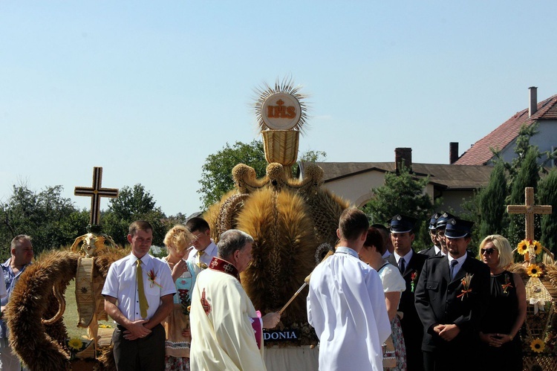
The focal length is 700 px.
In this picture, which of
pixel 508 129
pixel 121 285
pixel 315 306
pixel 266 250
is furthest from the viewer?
pixel 508 129

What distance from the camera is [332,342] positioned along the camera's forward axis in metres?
4.87

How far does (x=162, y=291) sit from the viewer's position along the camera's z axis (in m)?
6.75

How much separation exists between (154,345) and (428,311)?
2.57 meters

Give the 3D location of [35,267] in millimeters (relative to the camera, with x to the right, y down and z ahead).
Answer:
(-2669, 897, 7711)

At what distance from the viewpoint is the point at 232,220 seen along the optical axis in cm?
867

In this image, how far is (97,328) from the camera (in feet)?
25.9

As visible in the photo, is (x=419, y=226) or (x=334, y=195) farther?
(x=419, y=226)

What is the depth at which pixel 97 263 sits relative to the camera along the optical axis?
776 cm

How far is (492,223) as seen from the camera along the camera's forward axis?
23375 millimetres

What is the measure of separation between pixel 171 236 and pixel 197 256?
393 millimetres

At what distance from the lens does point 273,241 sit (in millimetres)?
8039

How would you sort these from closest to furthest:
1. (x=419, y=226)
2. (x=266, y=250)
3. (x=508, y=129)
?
(x=266, y=250)
(x=419, y=226)
(x=508, y=129)

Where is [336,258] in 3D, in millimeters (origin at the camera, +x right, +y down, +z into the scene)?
(413, 515, 4973)

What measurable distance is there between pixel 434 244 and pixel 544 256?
1.92m

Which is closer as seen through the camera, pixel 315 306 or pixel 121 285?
pixel 315 306

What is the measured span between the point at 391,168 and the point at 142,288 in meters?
36.3

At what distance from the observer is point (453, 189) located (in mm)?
37062

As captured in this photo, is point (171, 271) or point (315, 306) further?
point (171, 271)

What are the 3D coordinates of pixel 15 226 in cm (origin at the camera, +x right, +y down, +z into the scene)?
(-1345, 209, 3600)

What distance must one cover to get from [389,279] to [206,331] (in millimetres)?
1809

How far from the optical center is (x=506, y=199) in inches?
909

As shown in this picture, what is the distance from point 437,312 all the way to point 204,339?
8.34 feet
